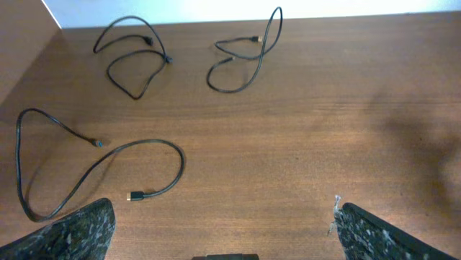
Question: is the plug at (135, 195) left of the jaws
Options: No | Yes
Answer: Yes

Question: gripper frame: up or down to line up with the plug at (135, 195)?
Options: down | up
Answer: down

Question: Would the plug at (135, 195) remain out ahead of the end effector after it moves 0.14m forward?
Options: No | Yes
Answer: Yes

